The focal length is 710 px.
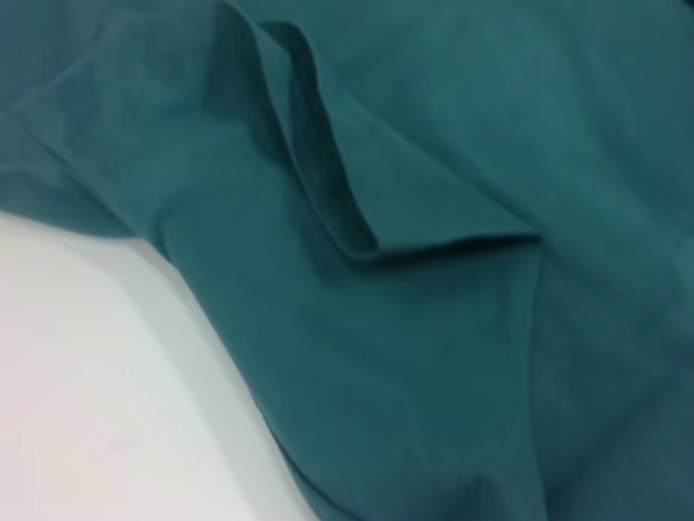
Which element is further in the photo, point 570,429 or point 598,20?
point 598,20

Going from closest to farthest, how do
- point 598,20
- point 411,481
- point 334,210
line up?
point 411,481
point 334,210
point 598,20

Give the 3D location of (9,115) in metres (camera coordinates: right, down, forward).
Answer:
(-0.127, -0.055, 0.271)

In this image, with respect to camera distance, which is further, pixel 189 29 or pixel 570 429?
pixel 189 29

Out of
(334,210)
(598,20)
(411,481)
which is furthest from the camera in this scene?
(598,20)

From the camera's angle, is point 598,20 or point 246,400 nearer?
point 246,400

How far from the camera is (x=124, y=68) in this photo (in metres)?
0.285

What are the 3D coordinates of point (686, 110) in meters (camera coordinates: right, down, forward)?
(0.140, -0.062, 0.297)

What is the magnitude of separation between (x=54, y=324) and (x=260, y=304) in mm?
69

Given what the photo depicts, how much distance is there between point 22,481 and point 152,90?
15.2cm

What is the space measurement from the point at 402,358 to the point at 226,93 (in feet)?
0.425

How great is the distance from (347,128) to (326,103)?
0.049 ft

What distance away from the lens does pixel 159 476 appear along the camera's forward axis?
0.215 m

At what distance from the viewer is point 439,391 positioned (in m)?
0.230

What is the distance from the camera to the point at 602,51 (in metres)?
0.312

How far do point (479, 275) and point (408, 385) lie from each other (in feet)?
0.163

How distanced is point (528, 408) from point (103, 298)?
147 millimetres

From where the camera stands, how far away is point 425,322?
24.3 cm

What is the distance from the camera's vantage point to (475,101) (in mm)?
293

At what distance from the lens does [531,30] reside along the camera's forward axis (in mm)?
315

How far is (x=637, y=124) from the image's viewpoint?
0.959ft

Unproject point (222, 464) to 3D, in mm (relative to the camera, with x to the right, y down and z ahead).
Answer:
(-38, 63, 218)

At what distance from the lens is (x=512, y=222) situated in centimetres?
25.7
